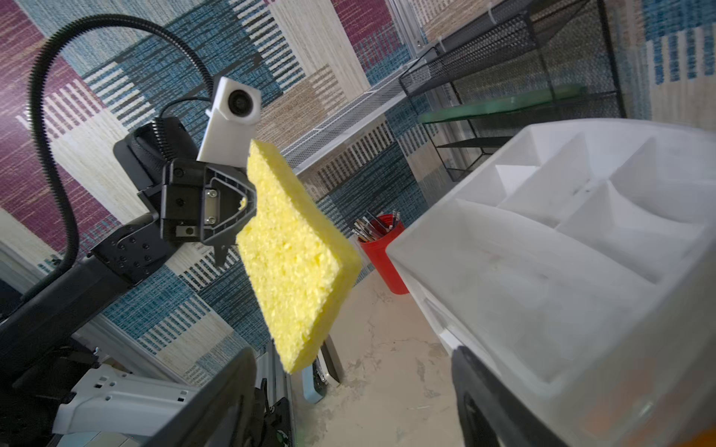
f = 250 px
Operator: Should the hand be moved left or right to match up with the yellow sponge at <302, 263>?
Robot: Left
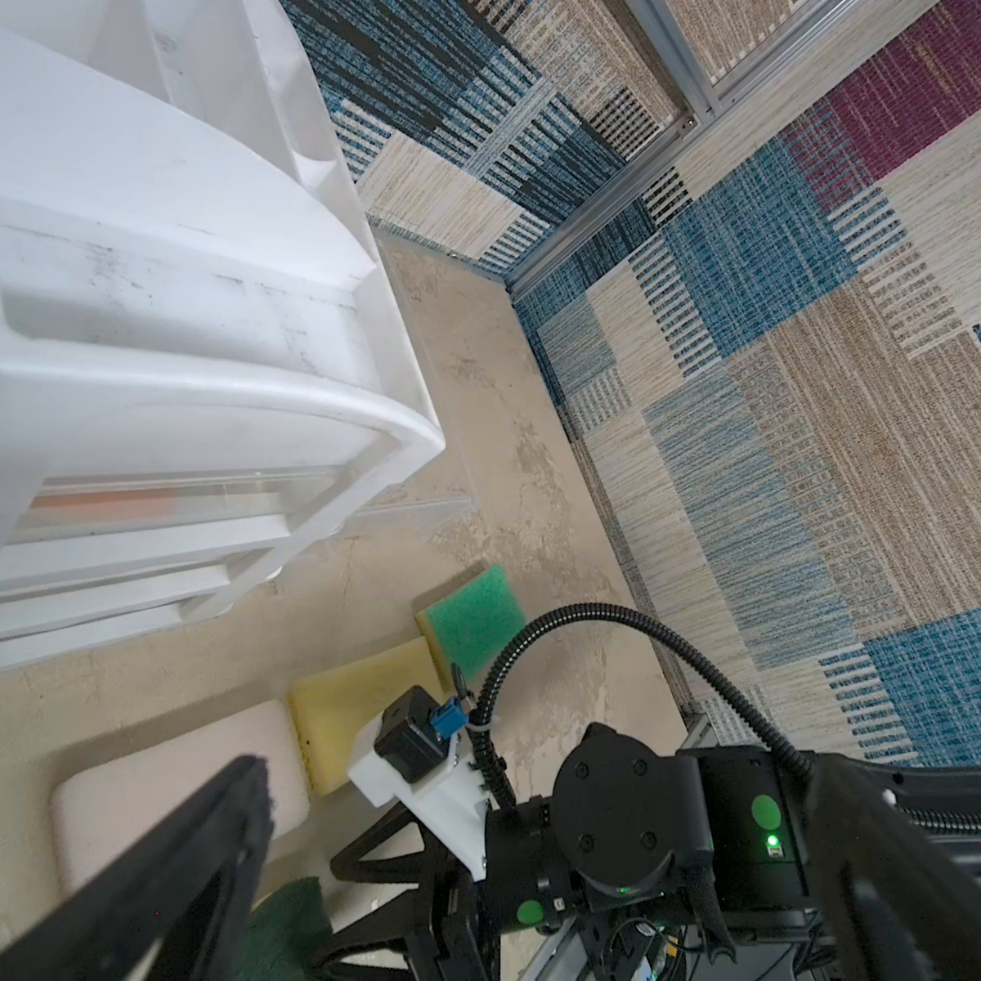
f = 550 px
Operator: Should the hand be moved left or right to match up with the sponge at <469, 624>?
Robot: Left
